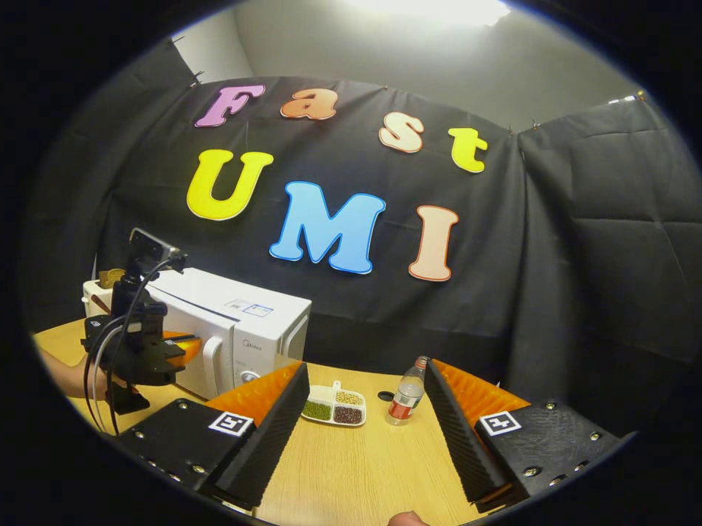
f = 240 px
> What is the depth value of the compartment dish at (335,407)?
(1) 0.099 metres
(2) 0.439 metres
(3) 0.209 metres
(2)
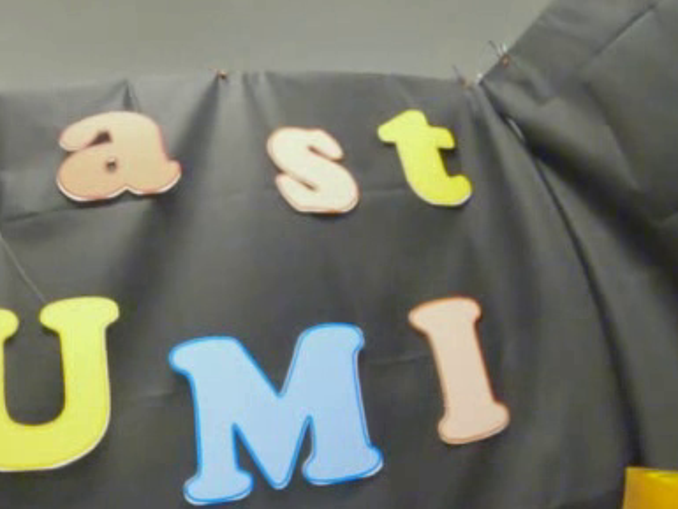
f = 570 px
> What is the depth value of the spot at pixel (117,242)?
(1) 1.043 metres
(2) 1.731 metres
(1)
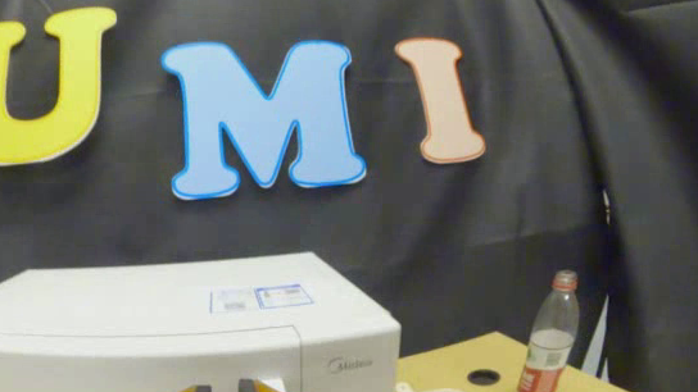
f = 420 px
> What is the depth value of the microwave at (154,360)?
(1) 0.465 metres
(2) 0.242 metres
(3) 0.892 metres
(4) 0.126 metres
(2)
